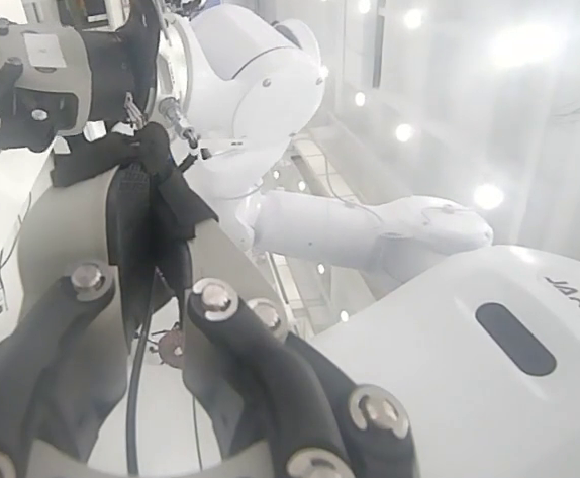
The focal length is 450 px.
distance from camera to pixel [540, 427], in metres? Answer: 0.38 m
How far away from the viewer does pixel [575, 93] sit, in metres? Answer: 4.33 m
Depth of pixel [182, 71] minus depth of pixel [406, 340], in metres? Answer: -0.20 m
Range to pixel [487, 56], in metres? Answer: 4.74 m
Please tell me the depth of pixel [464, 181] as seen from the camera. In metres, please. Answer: 5.23 m
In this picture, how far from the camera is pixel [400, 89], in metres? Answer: 5.57 m
